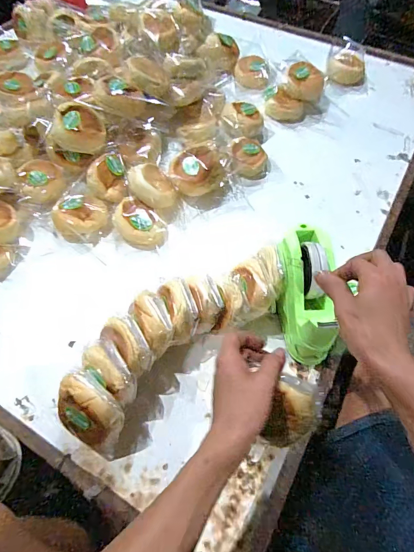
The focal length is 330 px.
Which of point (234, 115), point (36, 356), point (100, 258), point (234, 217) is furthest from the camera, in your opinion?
point (234, 115)

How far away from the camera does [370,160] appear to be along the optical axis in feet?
2.47

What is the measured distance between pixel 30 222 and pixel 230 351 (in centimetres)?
47.1

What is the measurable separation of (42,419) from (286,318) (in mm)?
387

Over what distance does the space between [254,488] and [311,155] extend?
0.67 metres

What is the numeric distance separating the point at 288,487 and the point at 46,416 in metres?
0.35

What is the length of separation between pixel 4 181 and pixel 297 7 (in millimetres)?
1435

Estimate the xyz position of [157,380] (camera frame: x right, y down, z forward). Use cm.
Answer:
(-7.4, 15.8, 50.5)

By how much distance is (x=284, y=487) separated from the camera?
44.3 cm

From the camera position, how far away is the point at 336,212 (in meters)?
0.68

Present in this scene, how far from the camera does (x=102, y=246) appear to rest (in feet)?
2.02

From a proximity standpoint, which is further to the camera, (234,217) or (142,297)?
(234,217)

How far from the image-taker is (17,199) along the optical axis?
1.982ft

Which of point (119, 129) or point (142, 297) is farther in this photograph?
point (119, 129)

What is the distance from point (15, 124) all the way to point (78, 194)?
227 millimetres

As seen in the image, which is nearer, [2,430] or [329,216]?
[2,430]

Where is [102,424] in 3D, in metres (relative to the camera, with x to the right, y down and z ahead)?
(-0.130, 0.183, 0.412)

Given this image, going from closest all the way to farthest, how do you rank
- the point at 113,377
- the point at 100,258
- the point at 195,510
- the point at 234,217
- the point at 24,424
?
the point at 195,510 < the point at 113,377 < the point at 24,424 < the point at 100,258 < the point at 234,217

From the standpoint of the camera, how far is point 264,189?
0.70 meters

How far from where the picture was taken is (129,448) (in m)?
0.46

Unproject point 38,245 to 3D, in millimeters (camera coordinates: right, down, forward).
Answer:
(-309, -57, 614)

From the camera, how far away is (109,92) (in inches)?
25.63

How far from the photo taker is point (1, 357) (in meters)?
0.51
